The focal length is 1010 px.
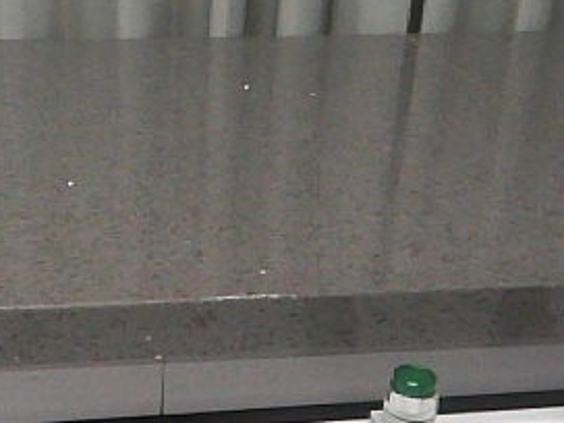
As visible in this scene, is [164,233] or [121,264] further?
[164,233]

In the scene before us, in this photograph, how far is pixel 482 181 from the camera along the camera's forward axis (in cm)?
79.4

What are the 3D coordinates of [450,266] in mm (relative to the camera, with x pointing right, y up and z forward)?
(103, -35, 652)

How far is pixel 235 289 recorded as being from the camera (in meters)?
0.60

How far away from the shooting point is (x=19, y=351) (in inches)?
22.59

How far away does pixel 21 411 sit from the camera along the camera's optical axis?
600mm

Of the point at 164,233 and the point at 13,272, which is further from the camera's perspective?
the point at 164,233

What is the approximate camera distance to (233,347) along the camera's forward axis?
607mm

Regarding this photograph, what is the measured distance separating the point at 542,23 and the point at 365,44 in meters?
0.24

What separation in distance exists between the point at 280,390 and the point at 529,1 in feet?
2.56

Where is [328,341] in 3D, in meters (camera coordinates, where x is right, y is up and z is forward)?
(0.028, -0.078, 0.621)

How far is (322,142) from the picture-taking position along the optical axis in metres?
0.86

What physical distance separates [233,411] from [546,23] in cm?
81.5

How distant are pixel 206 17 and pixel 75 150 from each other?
0.43 meters

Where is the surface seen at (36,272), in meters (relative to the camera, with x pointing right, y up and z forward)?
(-0.149, -0.037, 0.605)

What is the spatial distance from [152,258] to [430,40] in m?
0.67

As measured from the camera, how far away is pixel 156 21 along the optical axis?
3.849ft

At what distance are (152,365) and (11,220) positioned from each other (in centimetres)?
15.0

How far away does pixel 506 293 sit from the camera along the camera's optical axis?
0.63m

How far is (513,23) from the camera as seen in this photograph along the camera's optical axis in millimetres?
1287
